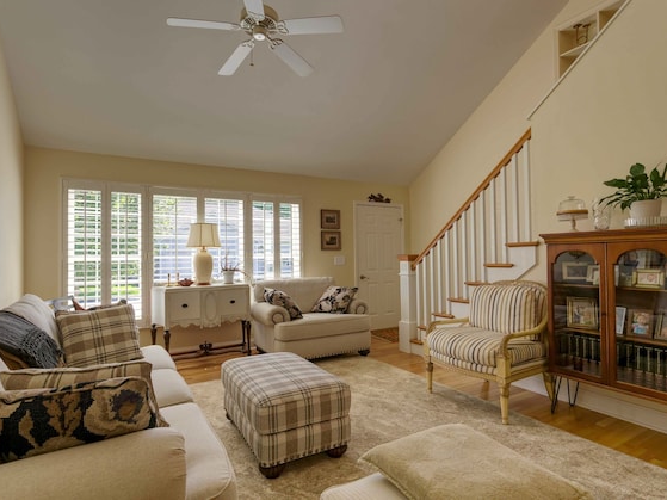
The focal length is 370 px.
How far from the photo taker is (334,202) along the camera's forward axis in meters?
5.60

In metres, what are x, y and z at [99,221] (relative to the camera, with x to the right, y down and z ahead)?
(-2.56, -0.31, 3.99)

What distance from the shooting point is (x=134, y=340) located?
247 centimetres

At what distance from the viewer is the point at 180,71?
11.1ft

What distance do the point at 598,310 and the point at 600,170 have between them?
1065mm

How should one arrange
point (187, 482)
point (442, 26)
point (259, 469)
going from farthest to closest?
point (442, 26)
point (259, 469)
point (187, 482)

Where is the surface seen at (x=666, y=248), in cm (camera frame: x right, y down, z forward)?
(196, -1, 227)

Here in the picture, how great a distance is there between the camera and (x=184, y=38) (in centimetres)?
311

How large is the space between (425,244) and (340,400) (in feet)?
13.8

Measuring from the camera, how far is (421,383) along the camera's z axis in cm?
337

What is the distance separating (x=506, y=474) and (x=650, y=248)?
1958 millimetres

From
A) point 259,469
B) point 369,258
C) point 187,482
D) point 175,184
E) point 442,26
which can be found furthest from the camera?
point 369,258

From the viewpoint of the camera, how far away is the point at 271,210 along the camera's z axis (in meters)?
5.08

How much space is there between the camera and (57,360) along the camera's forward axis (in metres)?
1.79

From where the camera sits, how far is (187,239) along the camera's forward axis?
173 inches

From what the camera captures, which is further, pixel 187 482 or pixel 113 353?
pixel 113 353

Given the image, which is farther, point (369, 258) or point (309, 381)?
point (369, 258)

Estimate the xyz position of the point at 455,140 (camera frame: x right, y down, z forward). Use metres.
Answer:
(1.72, -1.55, 5.33)

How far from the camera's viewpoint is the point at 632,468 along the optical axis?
6.75 feet

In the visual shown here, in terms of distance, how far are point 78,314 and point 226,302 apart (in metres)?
1.95

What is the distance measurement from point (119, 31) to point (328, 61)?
6.03 ft

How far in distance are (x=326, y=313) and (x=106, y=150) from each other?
3091 millimetres

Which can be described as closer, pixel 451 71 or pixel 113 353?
pixel 113 353
